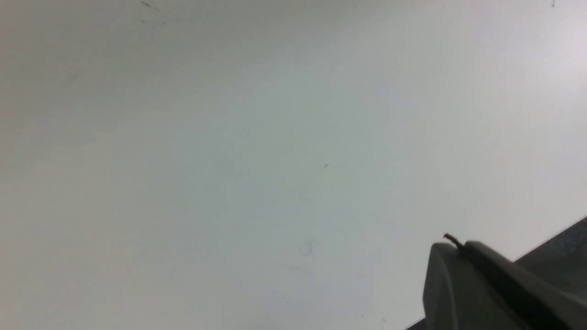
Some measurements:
distance camera the surface at (x=385, y=171)
Answer in a sentence. -> The surface at (x=385, y=171) sits about 0.330m away.
distance camera the surface at (x=235, y=46)
Answer in a sentence. -> The surface at (x=235, y=46) sits about 0.316m away.
distance camera the surface at (x=369, y=251)
Answer in a sentence. -> The surface at (x=369, y=251) sits about 0.325m away.
distance camera the surface at (x=485, y=294)
Answer in a sentence. -> The surface at (x=485, y=294) sits about 0.086m away.
